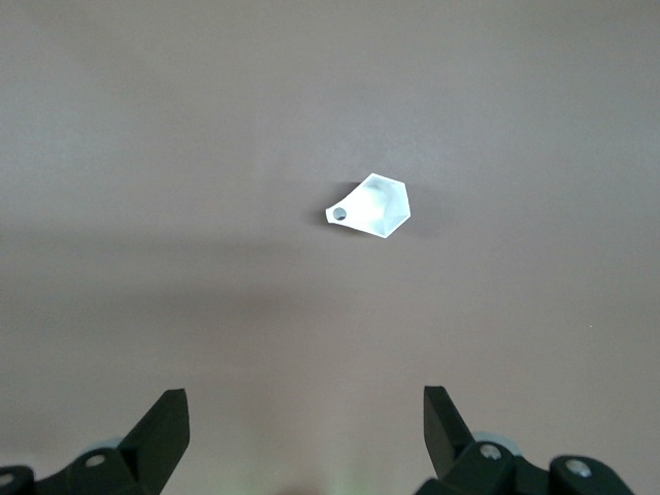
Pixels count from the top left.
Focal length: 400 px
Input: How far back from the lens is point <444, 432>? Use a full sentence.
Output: The camera sees point <444, 432> at a depth of 11.8 centimetres.
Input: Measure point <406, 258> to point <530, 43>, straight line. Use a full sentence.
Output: distance from point <406, 258> to point <530, 43> is roughly 36.3 centimetres
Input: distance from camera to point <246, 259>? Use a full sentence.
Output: The camera sees point <246, 259> at a depth of 63.0 centimetres.
